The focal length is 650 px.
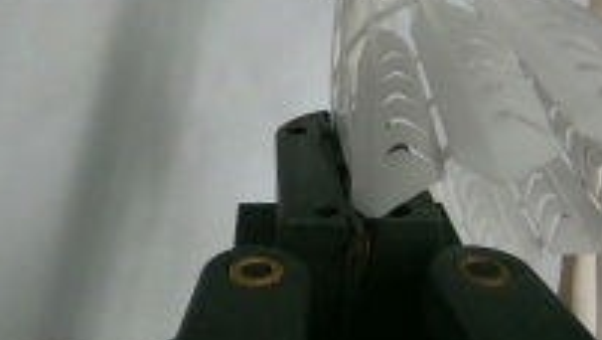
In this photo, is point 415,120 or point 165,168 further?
point 165,168

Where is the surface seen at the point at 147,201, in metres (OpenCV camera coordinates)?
(-0.047, 0.010, 0.197)

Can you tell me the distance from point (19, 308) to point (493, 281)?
0.15 metres

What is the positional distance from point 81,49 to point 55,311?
7.9 cm

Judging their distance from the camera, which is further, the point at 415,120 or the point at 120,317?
the point at 120,317

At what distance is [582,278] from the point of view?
11.34 inches

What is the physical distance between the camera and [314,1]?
0.22 meters

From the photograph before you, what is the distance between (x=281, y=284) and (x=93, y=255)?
13.2 cm

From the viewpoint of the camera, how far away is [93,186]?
193 mm

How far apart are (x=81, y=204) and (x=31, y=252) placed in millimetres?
20

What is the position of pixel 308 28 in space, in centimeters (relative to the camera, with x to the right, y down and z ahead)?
(0.2, -4.8, 21.9)

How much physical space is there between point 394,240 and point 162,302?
125 millimetres

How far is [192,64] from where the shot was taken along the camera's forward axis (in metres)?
0.21

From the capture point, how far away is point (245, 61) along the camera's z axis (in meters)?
0.21

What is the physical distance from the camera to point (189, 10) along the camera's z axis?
8.18 inches

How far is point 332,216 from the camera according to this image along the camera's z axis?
0.294 feet

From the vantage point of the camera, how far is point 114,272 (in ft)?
0.63

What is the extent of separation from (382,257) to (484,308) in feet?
0.06

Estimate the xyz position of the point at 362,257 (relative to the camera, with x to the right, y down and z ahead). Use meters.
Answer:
(0.008, 0.011, 0.085)

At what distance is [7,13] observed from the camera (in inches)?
7.53
